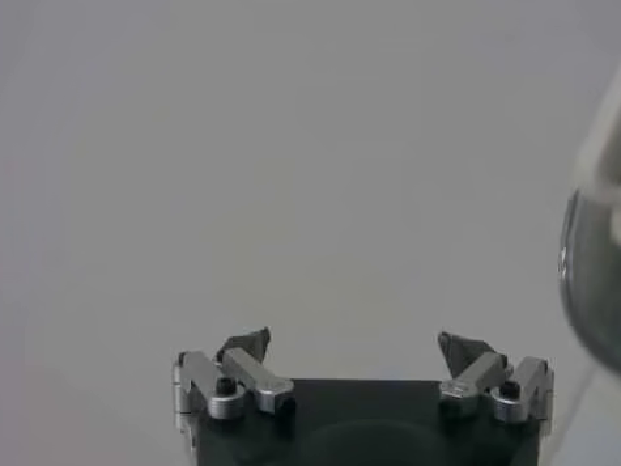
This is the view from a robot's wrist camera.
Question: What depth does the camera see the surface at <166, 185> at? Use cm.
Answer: 63.4

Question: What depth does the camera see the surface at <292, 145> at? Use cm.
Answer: 60.3

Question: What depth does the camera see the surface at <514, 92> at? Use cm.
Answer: 53.8

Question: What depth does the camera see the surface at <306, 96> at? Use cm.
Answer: 58.8

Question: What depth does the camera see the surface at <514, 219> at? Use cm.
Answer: 57.8

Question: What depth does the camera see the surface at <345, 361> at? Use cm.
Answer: 64.4

